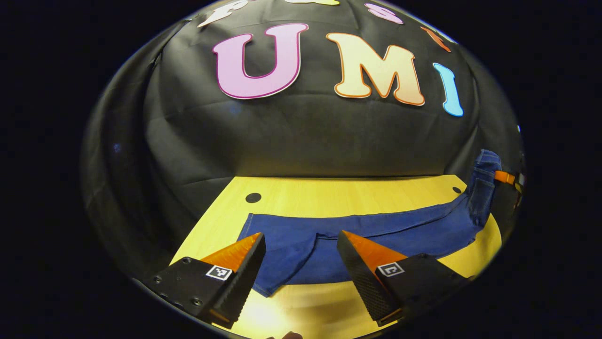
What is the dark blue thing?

It is a piece of folded fabric, likely a pair of jeans.

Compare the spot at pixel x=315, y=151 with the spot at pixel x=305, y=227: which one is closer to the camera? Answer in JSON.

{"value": "spot at pixel x=305, y=227"}

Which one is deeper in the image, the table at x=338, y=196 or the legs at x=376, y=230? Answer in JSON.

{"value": "table"}

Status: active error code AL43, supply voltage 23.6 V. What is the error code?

AL43

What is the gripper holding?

Nothing that can be seen.

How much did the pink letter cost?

Can't tell from the photo.

